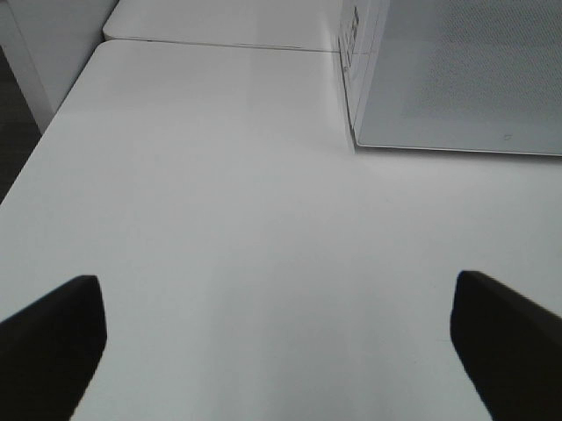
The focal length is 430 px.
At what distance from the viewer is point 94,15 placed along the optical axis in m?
0.686

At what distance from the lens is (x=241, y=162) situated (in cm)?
51.3

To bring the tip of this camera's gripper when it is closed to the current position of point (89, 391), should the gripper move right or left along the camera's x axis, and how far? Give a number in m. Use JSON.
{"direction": "left", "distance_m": 0.146}

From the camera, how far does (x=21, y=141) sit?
4.807 feet

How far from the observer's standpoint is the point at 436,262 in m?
0.422

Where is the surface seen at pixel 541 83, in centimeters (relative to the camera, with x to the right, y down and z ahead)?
(26.6, -10.9, 44.4)

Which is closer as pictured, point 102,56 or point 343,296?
point 343,296

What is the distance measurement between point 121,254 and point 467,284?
372 millimetres

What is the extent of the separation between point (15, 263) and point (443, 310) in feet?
1.308

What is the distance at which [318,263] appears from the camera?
42.0cm

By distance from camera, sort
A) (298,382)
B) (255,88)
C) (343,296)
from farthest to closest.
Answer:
(255,88) > (343,296) > (298,382)

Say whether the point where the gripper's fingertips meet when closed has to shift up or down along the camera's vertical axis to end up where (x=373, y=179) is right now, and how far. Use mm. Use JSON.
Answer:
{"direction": "up", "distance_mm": 46}

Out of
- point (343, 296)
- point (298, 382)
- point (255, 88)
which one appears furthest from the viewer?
point (255, 88)

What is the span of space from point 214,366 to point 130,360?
0.226 feet

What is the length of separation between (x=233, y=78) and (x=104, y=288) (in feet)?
1.169

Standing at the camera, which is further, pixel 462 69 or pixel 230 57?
pixel 230 57

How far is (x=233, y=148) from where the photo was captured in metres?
0.529

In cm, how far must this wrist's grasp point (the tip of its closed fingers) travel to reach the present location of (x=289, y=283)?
28.9

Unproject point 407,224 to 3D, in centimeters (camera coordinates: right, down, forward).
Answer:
(13.4, 3.4, 45.4)

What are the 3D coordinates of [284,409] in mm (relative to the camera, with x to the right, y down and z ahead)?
(4, 165, 331)

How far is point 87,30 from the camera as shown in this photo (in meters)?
0.661

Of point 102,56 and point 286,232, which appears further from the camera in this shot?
point 102,56

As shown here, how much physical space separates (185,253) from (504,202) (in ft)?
1.126

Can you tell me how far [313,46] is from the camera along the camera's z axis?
2.277ft

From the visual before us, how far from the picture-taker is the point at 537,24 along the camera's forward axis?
0.400 metres

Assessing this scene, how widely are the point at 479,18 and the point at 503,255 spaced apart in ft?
0.741

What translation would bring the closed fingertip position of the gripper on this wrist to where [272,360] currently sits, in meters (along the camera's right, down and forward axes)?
(-0.005, 0.106, 0.235)
